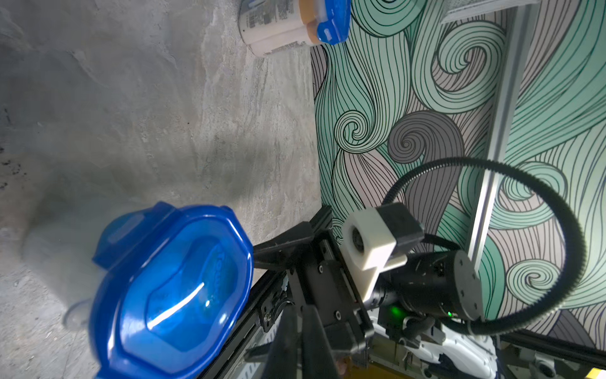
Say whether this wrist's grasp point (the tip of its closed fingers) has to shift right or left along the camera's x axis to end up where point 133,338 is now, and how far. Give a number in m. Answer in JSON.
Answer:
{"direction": "left", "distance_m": 0.070}

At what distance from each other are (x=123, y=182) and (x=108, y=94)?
7.4cm

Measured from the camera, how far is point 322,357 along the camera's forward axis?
6.5 cm

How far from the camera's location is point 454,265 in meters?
0.194

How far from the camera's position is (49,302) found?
166 mm

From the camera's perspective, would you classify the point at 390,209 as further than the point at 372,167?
No

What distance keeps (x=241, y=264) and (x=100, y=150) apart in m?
0.164

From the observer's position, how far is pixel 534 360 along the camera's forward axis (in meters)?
0.565

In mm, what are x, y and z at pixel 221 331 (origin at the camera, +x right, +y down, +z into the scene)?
(-46, 77, 127)

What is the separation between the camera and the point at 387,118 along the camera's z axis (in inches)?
22.12

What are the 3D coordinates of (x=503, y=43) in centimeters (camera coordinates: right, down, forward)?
(41.5, -28.5, 43.1)

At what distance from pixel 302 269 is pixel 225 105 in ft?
0.771

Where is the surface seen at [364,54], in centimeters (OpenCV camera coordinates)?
(16.5, -32.8, 53.4)

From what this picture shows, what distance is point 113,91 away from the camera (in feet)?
0.627

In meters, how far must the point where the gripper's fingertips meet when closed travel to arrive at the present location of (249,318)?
0.332

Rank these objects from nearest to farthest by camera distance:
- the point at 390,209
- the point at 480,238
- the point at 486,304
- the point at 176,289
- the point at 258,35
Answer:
the point at 176,289 → the point at 390,209 → the point at 258,35 → the point at 480,238 → the point at 486,304

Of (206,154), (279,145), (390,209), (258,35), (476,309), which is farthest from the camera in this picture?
(279,145)

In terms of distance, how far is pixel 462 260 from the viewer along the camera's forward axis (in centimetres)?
20.8

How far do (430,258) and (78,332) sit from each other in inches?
12.88

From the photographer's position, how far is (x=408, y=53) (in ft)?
1.629

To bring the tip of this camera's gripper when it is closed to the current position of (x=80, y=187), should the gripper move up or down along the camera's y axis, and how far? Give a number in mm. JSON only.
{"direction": "up", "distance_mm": 55}

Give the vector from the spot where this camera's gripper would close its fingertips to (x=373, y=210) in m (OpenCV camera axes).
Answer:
(0.054, -0.039, 0.059)

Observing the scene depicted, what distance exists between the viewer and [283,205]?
1.505ft

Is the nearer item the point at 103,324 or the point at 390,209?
the point at 103,324

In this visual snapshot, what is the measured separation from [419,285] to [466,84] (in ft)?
1.577

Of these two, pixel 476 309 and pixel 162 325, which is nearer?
pixel 162 325

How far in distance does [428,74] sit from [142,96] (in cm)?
56.4
